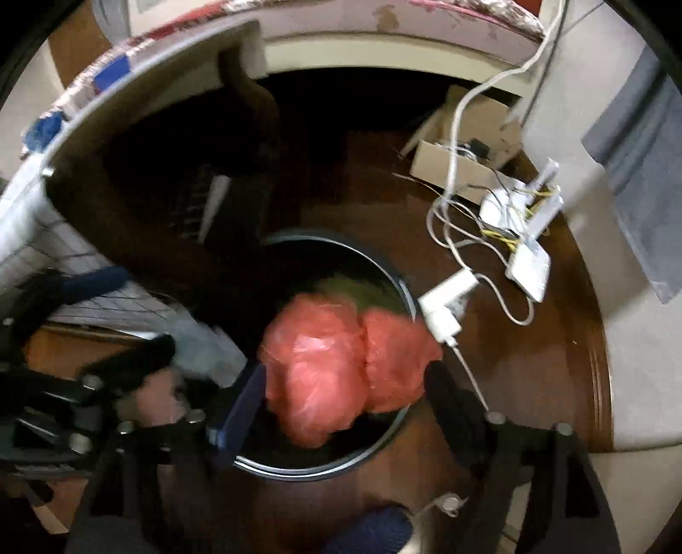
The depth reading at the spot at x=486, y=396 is 41.1 centimeters.
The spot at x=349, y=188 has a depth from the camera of 62.0 centimeters.
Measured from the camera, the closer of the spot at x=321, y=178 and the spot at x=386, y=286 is the spot at x=386, y=286.
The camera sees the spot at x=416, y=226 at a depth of 56.9 centimeters.
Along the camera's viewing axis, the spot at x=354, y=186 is 62.2 centimeters out.
